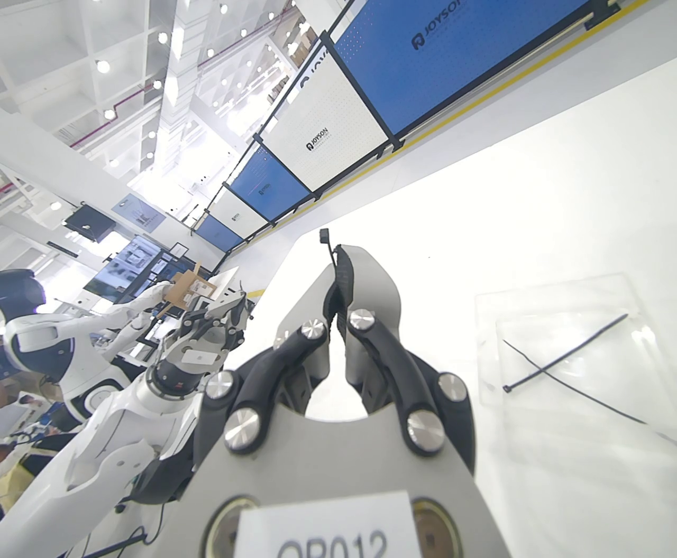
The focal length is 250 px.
Input: Estimate depth: the surface at <78, 98>.
(A) 2.24m (B) 4.31m
Output: B
Input: Order the surface at <538, 450> and the surface at <108, 100> by distance to the camera: which is closest?
(A) the surface at <108, 100> (B) the surface at <538, 450>
Output: B
Input: So how far away from us is the surface at <505, 112> in this picture?
(A) 1.46m (B) 0.76m (C) 2.78m
Output: A
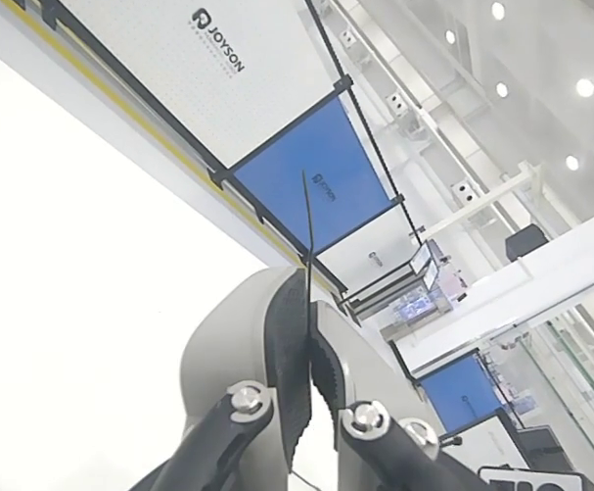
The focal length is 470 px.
Input: Estimate depth: the surface at <296, 241>.
(A) 1.29m (B) 0.81m (C) 3.29m (D) 2.06m
Output: C
Input: Order the surface at <108, 106> and the surface at <421, 175> by distance to the camera: which is closest?
(A) the surface at <108, 106> (B) the surface at <421, 175>
Output: A
Input: So how far away from us is the surface at <192, 28> in this picture?
(A) 2.05m (B) 1.35m (C) 0.58m (D) 0.89m
Output: A
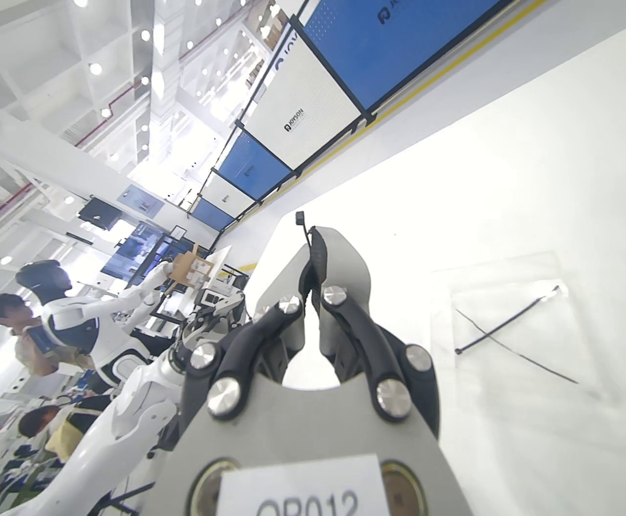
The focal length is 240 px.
Input: Estimate depth: the surface at <507, 248>.
(A) 0.23m (B) 0.32m
Output: A
Input: Order the surface at <99, 136> and the surface at <133, 411> by distance to the camera: which is closest?
(A) the surface at <99, 136> (B) the surface at <133, 411>
Output: B
Input: So how far away from us is the surface at <105, 204> in this picture?
(A) 2.15m (B) 4.23m
Output: B
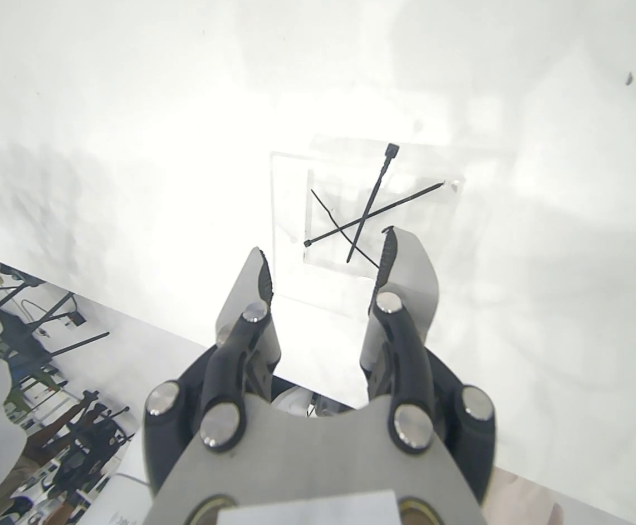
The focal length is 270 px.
Input: Estimate depth: the surface at <528, 397>.
(A) 0.05m (B) 0.09m (C) 0.18m (D) 0.35m
Output: C
Input: Order the white worktop at <132, 111> and the surface at <91, 348> by distance to the camera: which is closest?
(A) the surface at <91, 348> (B) the white worktop at <132, 111>
Output: B
Input: So how far away from us is the surface at <169, 346> in this picture?
(A) 0.87m (B) 1.37m (C) 2.16m
Output: C
